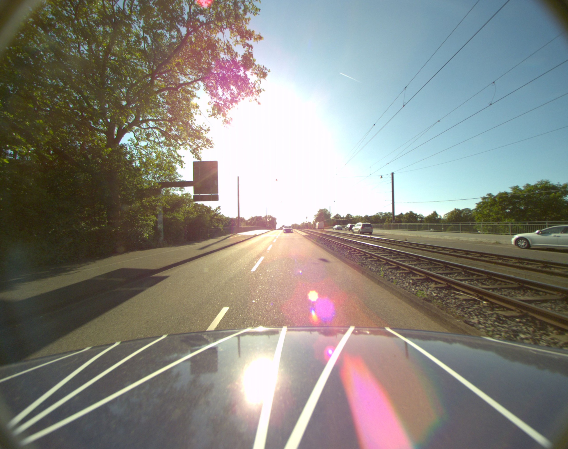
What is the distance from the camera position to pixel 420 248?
1191cm

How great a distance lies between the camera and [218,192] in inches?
596

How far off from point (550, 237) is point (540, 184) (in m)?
18.1

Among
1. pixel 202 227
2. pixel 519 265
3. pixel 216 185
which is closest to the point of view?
pixel 519 265

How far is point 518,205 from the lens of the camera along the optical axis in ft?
71.4

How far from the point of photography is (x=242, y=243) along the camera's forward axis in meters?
18.5

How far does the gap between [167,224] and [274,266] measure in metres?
11.7

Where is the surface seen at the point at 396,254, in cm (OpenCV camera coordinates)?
(517, 130, 922)

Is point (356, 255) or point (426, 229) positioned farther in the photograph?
point (426, 229)

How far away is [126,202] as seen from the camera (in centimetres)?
1023

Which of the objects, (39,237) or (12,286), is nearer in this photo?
(12,286)

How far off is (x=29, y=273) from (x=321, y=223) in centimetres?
6135

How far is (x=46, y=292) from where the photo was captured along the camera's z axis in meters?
4.97

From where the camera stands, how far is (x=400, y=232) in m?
28.1

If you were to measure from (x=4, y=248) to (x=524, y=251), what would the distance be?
23.0 metres

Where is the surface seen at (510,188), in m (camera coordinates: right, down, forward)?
(26.91, -4.51, 23.81)

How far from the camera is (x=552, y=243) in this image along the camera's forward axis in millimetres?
10512

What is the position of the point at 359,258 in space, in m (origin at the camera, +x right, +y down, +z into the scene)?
(3.32, 1.39, 8.85)

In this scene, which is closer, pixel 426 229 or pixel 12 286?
pixel 12 286

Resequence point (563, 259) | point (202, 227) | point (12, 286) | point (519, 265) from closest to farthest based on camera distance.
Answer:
point (12, 286), point (519, 265), point (563, 259), point (202, 227)

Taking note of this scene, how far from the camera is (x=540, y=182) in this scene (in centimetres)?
2152

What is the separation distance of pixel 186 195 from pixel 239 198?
62.7 ft

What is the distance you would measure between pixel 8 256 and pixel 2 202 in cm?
193
